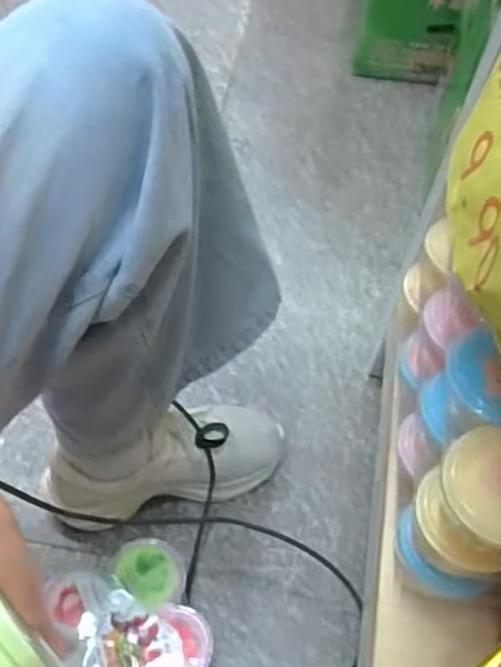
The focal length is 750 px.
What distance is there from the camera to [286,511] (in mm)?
762

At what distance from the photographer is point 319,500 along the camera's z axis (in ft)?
2.54

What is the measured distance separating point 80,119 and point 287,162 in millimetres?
695

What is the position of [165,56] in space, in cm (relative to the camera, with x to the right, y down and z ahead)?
(-4.6, -14.7, 40.6)

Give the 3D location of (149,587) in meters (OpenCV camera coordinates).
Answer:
(-0.091, 0.228, 0.649)

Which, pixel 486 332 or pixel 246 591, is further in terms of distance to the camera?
pixel 246 591

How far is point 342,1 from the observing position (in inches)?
50.03

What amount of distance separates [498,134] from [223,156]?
180 millimetres

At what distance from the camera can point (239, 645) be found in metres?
0.68

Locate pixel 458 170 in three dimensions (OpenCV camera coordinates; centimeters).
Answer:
(12.6, -9.9, 47.8)

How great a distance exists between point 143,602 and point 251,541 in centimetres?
13.9

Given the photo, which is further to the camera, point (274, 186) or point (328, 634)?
point (274, 186)

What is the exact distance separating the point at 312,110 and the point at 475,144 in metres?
0.69

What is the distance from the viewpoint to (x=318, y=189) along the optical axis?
1031 millimetres

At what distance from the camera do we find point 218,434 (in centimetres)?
71.8

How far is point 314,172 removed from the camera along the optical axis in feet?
3.44

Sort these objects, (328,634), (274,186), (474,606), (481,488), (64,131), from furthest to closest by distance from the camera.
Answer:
(274,186) > (328,634) > (474,606) > (481,488) > (64,131)

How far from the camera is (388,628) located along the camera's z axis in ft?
1.79

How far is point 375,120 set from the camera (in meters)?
1.13

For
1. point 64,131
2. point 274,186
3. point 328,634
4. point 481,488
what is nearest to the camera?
point 64,131

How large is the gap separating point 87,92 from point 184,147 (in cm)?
6.6

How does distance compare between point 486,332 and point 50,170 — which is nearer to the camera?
point 50,170

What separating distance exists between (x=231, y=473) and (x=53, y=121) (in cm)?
44.9
